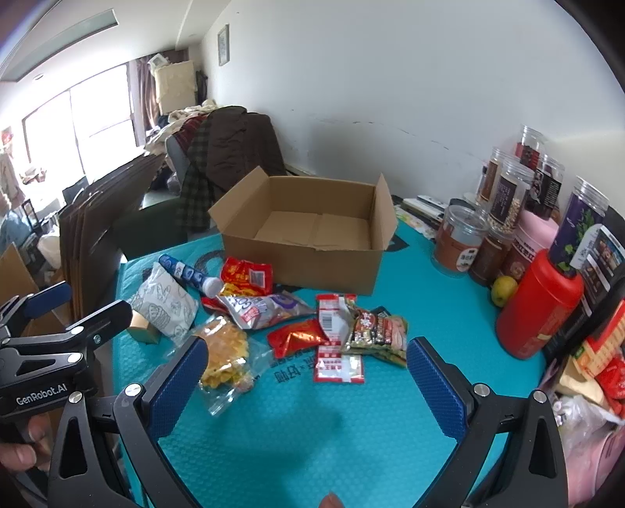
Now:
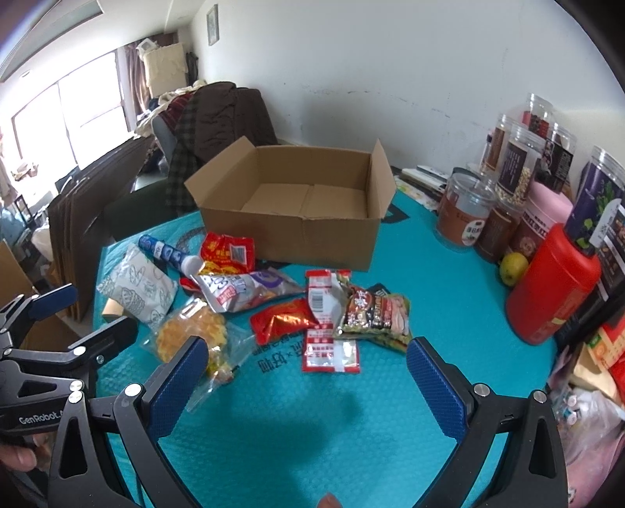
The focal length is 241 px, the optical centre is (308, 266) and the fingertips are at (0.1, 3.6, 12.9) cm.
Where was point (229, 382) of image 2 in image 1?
[249, 390]
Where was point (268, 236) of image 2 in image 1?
[283, 263]
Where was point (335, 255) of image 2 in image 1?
[342, 281]
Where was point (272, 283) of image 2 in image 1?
[288, 305]
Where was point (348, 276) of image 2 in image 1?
[354, 300]
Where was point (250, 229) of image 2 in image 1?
[268, 257]
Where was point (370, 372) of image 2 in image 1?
[372, 383]
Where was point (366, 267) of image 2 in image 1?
[370, 292]
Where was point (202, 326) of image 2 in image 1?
[226, 341]
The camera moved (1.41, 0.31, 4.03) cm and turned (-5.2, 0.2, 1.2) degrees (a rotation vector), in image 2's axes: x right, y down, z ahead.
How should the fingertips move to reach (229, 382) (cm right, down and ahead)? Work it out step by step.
Same point in image 1: (249, 390)
Lens distortion: too large to triangulate
Depth by eye ≈ 21.9 cm
Right of the camera ≈ -8.2 cm
Down from the camera ≈ 11.9 cm
Offset = (right, down, depth) − fingertips = (-8.2, 11.9, 21.9) − (0.1, 3.6, 12.9) = (-8.3, 8.3, 9.0) cm
Between the fingers? no
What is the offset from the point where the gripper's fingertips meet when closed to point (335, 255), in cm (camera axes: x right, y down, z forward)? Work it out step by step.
Same point in image 1: (342, 281)
Lens distortion: small
Corrected for the turn = (342, 281) rotated by (5.2, -0.2, -1.2) degrees = (341, 258)
Disparity in x = 341 − 335 = 6 px, too small to triangulate
Depth by eye ≈ 31.2 cm
Right of the camera = (x − centre x) × depth ÷ focal length = (335 − 308) × 31.2 ÷ 241 = 3.5 cm
Down from the camera = (y − centre y) × depth ÷ focal length = (255 − 266) × 31.2 ÷ 241 = -1.4 cm
Offset = (right, down, depth) − fingertips = (3.5, -1.4, 31.2) − (0.1, 3.6, 12.9) = (3.4, -5.0, 18.3) cm
Between the fingers? no
